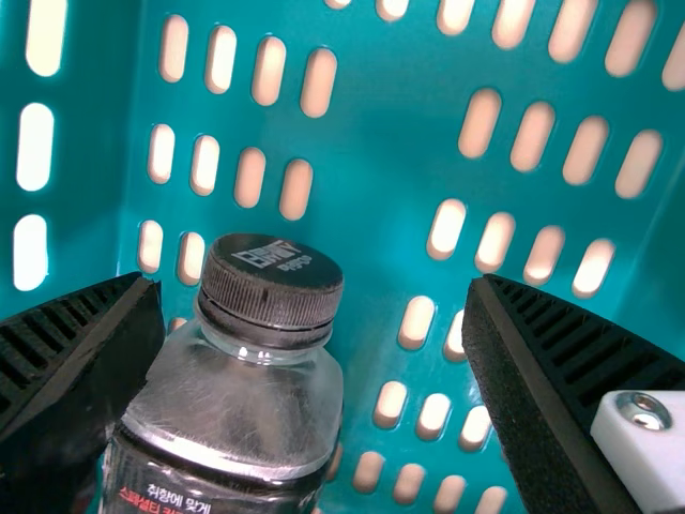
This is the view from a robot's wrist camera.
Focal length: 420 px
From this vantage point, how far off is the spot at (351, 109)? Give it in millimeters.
About 142mm.
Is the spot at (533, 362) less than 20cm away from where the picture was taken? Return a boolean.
True
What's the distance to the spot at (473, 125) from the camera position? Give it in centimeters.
About 13.9cm.
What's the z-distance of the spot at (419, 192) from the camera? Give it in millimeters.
About 146mm.
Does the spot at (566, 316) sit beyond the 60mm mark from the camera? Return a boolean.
True
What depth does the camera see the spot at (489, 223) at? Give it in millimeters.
About 146mm.
